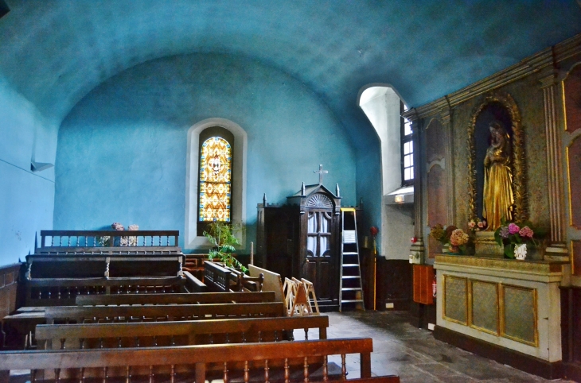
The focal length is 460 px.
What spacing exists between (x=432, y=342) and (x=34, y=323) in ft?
16.4

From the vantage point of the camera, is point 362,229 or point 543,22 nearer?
point 543,22

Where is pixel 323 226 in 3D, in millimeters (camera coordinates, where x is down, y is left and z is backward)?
(680, -634, -8805)

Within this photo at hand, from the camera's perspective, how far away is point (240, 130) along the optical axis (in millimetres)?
9375

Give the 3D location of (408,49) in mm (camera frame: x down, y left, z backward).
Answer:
(-2030, -1689, -6555)

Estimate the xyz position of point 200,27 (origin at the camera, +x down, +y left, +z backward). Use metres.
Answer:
(-2.88, 1.57, -8.04)

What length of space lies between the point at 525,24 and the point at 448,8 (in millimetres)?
920

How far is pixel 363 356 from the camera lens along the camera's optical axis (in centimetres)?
256

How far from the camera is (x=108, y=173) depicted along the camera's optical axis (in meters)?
8.57

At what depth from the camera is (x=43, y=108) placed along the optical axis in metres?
7.23

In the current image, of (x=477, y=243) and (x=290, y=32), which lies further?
(x=290, y=32)

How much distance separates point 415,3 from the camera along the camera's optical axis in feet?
18.8

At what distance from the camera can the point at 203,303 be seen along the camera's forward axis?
430 centimetres

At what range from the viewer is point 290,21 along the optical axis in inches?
297

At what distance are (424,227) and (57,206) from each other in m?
6.38

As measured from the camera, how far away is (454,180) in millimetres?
6508

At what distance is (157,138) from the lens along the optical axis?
8.89 meters

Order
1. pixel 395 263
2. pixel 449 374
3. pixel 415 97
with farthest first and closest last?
pixel 395 263, pixel 415 97, pixel 449 374

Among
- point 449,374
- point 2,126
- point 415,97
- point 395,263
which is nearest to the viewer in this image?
point 449,374

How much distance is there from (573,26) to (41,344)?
552 centimetres

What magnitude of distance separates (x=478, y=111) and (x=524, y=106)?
746 mm

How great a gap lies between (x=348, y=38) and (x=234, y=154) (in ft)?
11.6

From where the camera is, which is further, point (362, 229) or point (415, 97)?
point (362, 229)
